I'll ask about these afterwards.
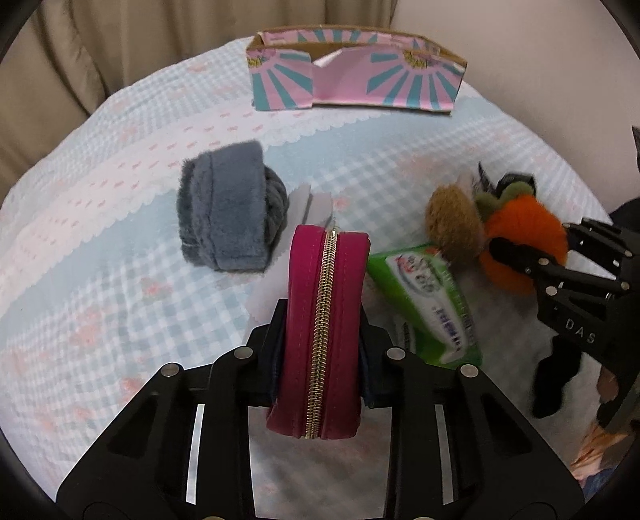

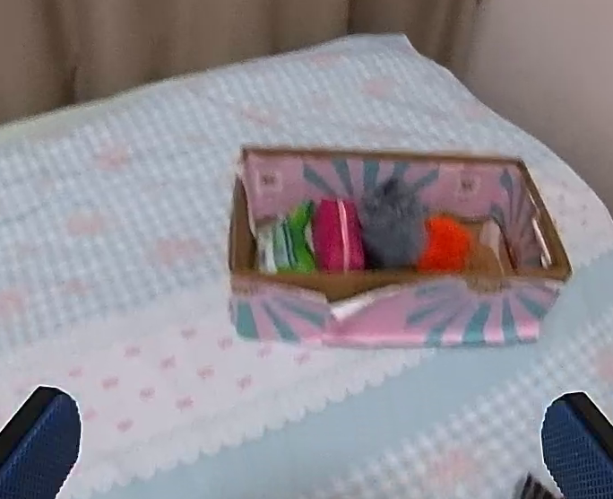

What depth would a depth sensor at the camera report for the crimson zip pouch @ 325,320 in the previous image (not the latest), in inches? 3.3
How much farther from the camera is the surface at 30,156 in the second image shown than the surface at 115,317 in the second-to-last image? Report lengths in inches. 18.7
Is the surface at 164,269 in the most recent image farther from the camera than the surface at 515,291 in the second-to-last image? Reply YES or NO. YES
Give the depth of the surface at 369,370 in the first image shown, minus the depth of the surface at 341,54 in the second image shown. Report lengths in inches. -29.7
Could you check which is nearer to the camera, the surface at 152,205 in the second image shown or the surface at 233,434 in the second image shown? surface at 233,434 in the second image shown
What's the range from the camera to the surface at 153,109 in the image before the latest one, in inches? 13.9
